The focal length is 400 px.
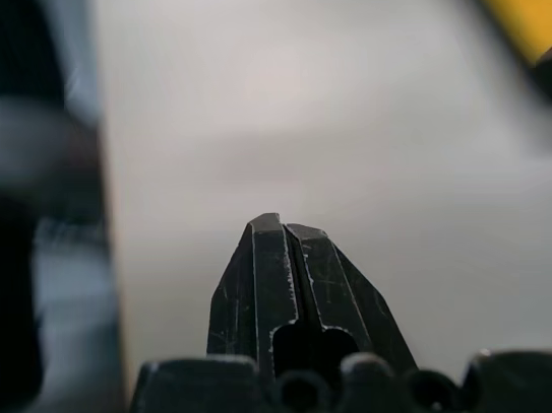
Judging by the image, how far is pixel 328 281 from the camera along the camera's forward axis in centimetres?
7.1

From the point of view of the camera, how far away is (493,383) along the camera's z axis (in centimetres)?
5.7

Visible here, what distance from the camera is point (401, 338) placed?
65 mm

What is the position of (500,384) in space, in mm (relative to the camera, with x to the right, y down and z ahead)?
(31, 25, 56)

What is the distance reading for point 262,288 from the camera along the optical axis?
68mm

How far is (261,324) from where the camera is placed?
2.44 inches

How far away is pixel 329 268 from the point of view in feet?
0.24

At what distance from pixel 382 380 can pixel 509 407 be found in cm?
1.6

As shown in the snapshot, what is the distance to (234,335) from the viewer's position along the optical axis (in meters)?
0.06

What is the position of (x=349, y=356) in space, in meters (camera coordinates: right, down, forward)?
(0.011, 0.024, 0.063)

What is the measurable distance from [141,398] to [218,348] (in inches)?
0.54

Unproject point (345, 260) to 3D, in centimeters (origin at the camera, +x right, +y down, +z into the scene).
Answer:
(1.3, 1.0, 7.7)

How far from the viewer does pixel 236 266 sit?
77mm

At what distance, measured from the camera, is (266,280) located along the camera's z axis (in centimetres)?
6.9
